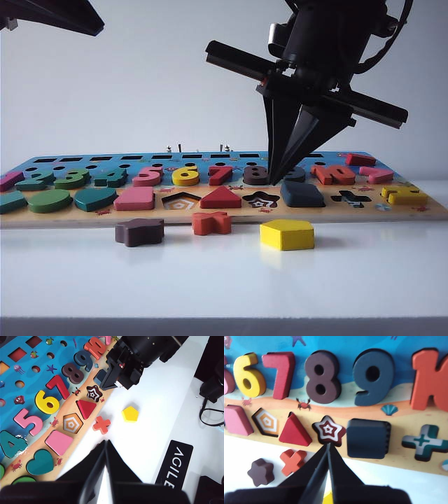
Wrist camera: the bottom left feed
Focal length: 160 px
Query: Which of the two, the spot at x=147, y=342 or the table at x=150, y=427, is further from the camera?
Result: The table at x=150, y=427
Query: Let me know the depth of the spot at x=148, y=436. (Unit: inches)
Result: 14.6 in
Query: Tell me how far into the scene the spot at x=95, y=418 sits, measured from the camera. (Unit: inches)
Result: 13.0 in
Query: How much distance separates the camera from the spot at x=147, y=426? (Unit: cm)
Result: 37.7 cm
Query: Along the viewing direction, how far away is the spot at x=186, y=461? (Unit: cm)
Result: 39.7 cm
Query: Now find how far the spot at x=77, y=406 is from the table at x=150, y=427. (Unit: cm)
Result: 17.7 cm
